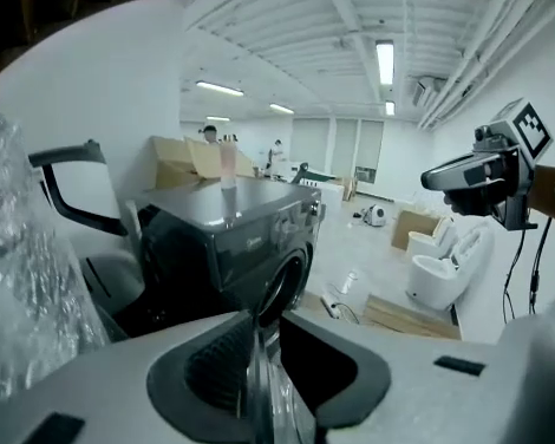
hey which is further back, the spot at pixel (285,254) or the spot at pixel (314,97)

The spot at pixel (314,97)

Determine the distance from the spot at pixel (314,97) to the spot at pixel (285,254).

5.06 m

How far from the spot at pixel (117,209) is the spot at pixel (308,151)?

6.48 m

